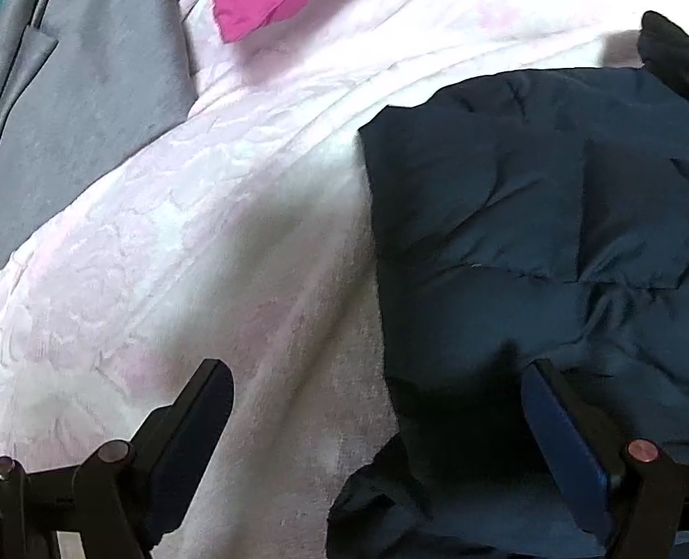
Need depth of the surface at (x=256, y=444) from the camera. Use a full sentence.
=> The surface at (x=256, y=444) lies at roughly 0.175 m from the camera.
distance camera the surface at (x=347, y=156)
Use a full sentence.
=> From the lens, the surface at (x=347, y=156) is about 0.234 m away.
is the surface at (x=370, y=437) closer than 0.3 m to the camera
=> Yep.
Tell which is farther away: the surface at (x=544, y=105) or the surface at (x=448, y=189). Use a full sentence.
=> For the surface at (x=544, y=105) versus the surface at (x=448, y=189), the deeper object is the surface at (x=544, y=105).
